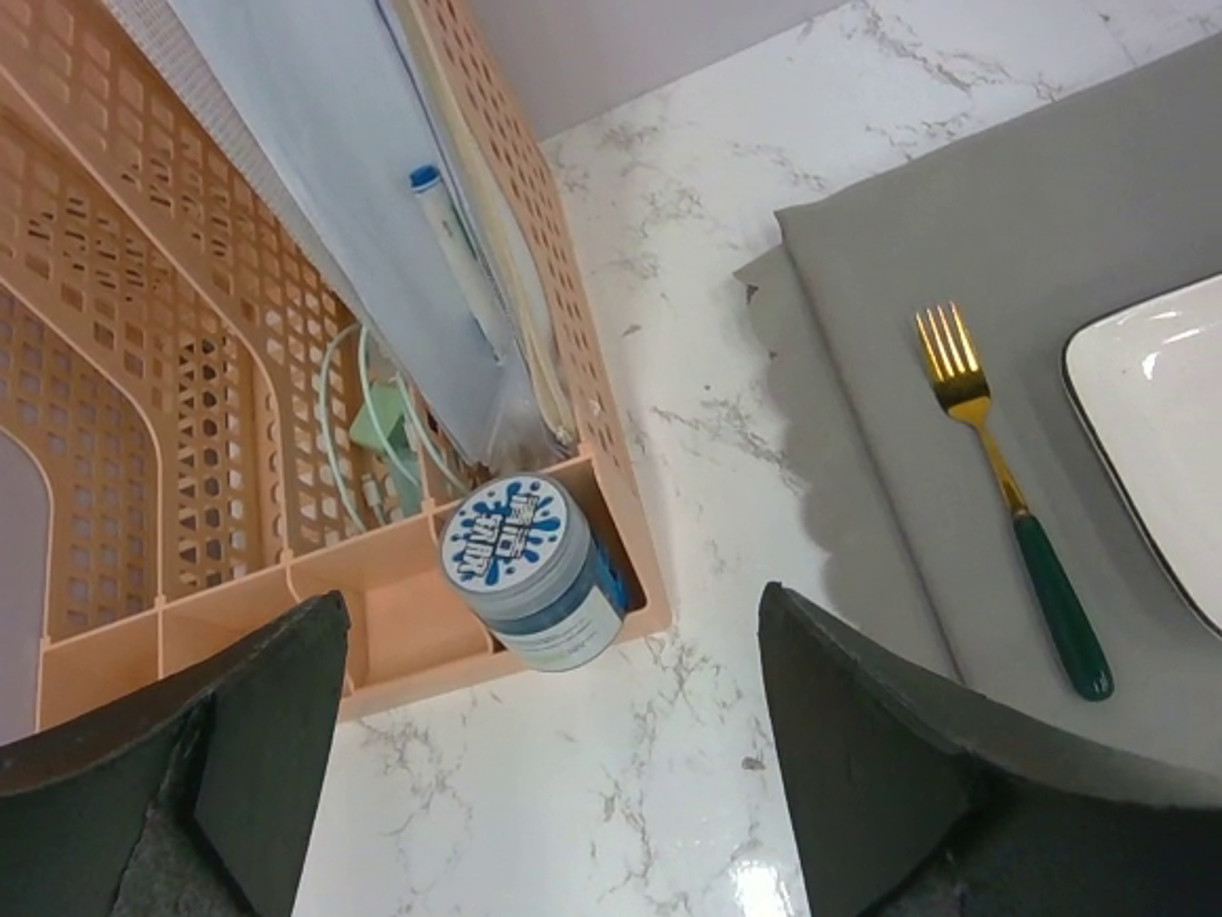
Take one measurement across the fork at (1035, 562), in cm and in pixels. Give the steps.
Physical size ≈ 19.8 cm
Edge pixels: (928, 308), (1093, 701)
Apparent size = √((1093 − 928)² + (701 − 308)²) = 426 px
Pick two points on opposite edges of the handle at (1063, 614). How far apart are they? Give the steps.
Physical size ≈ 8.4 cm
Edge pixels: (1020, 513), (1100, 699)
Apparent size = √((1100 − 1020)² + (699 − 513)²) = 202 px
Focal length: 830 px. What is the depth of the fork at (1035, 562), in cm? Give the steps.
Distance from the camera = focal length × physical size / apparent size = 830 × 19.8 / 426 = 38.6 cm
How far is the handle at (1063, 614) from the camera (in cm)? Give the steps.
Distance from the camera = focal length × physical size / apparent size = 830 × 8.4 / 202 = 34.5 cm
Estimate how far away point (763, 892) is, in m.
0.364
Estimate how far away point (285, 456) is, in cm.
43.2
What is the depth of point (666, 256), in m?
0.492
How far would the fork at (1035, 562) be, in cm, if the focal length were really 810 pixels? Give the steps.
Distance from the camera = focal length × physical size / apparent size = 810 × 19.8 / 426 = 37.6 cm
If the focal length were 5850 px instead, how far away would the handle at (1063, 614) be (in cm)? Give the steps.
Distance from the camera = focal length × physical size / apparent size = 5850 × 8.4 / 202 = 243.3 cm
